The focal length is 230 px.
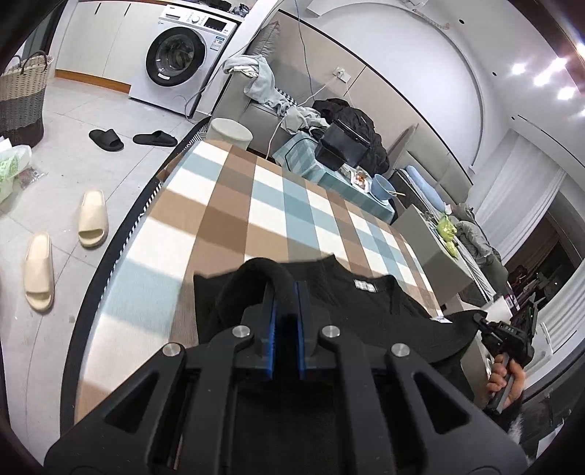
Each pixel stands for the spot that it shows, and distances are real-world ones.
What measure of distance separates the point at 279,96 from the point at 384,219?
114.4 centimetres

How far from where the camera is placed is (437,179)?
2.86 meters

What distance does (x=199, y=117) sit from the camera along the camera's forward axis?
1.56 metres

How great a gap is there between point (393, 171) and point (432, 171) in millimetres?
845

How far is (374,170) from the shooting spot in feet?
5.43

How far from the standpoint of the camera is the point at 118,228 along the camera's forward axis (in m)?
0.65

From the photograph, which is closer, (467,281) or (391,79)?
(467,281)

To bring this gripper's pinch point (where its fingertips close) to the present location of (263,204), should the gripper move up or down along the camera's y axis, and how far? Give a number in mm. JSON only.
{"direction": "up", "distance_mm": 82}

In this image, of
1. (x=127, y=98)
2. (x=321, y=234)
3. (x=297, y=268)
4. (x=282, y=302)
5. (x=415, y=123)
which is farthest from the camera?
(x=415, y=123)

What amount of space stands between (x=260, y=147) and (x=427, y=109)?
243.0 centimetres

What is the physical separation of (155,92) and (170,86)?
0.594ft

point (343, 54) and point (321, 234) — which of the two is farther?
point (343, 54)

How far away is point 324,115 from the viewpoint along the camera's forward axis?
148.5cm

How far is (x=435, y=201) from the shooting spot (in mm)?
2416

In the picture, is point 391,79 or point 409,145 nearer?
point 391,79

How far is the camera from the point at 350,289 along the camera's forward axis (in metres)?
0.33

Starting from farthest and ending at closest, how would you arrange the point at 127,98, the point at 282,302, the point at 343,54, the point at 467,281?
the point at 343,54, the point at 127,98, the point at 467,281, the point at 282,302

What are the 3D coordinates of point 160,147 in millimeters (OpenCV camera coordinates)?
(-719, -494, 1105)

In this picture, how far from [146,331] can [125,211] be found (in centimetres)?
77.8

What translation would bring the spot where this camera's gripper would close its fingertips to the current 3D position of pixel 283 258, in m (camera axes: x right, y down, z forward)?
(0.000, 0.002, 0.184)

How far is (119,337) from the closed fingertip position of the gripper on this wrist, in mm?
147

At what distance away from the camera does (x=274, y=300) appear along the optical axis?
101 mm

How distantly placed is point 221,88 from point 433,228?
5.597ft

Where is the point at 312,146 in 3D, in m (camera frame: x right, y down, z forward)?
(0.169, -0.493, 1.228)

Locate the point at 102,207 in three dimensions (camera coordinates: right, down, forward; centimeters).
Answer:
(-66.3, -8.8, 62.1)

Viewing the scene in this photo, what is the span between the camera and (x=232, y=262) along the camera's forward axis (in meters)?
0.26

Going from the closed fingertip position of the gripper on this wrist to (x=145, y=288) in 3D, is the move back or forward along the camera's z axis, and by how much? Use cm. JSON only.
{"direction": "forward", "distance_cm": 4.9}
